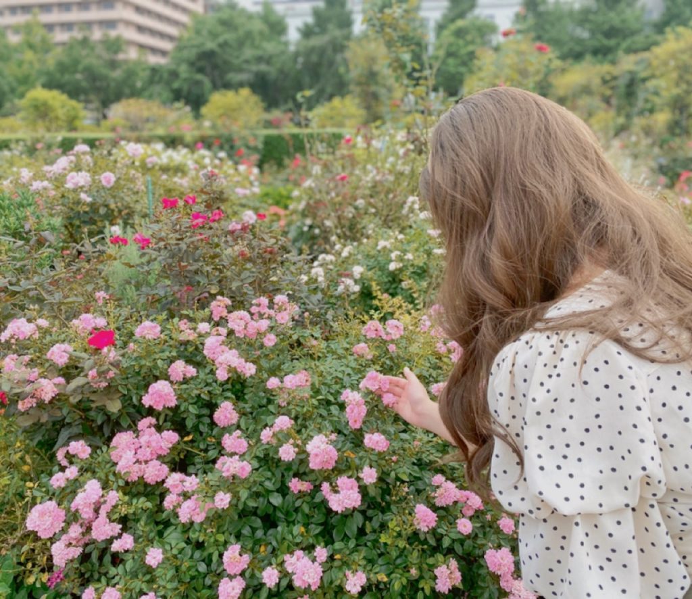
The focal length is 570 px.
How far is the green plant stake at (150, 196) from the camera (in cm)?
290.2
